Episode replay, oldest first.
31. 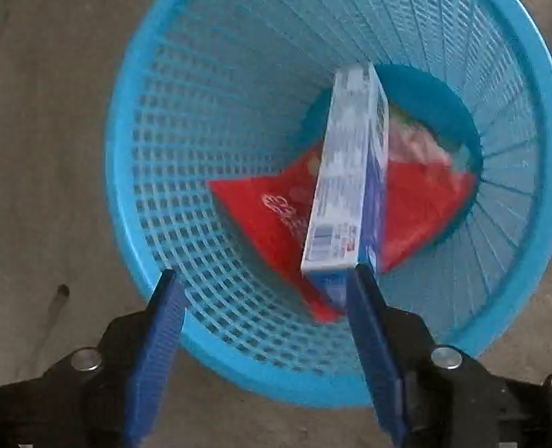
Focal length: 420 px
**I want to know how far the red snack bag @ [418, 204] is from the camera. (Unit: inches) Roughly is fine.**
12 in.

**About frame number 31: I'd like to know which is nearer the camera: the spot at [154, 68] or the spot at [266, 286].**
The spot at [154, 68].

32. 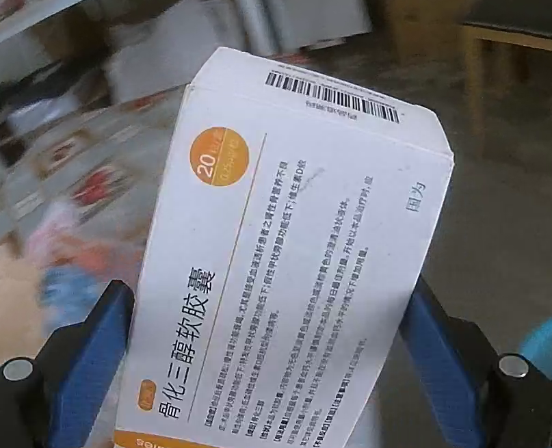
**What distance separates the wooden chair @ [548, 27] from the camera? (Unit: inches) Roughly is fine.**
27 in.

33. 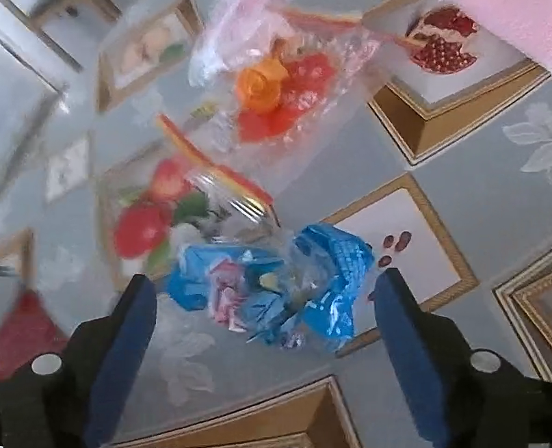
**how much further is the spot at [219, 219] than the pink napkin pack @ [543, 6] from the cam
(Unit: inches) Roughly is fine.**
3 in.

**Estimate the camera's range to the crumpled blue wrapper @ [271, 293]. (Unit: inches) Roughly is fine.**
6 in.

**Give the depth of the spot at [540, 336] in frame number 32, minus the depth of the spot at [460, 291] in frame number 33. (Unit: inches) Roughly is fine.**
13 in.

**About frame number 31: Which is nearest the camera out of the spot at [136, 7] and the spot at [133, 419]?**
The spot at [133, 419].

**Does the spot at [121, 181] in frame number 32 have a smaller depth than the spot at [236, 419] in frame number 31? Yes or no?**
No.

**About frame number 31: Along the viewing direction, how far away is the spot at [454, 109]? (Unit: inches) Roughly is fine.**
12 in.

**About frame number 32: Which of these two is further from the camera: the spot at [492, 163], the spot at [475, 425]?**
The spot at [492, 163].

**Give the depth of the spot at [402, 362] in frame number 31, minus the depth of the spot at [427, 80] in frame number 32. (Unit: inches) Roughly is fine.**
-51 in.

